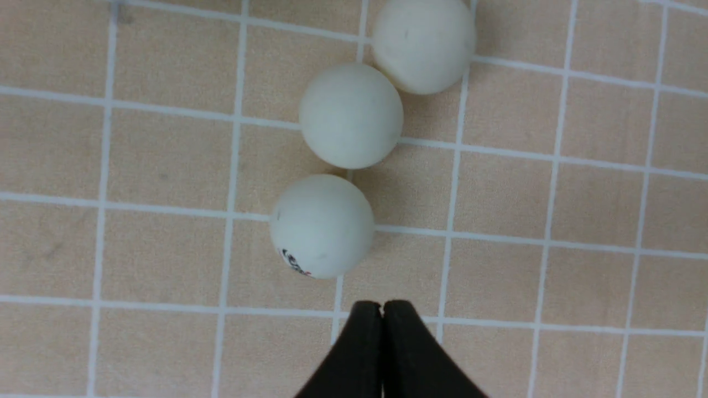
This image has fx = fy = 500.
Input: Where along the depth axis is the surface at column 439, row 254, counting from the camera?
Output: approx. 22.7 cm
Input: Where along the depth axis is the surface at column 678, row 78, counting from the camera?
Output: approx. 24.7 cm
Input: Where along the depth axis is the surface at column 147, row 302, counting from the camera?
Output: approx. 20.2 cm
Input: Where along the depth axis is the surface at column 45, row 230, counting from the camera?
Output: approx. 19.2 cm
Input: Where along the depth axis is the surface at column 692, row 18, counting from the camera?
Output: approx. 24.7 cm
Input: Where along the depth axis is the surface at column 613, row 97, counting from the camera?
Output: approx. 24.0 cm
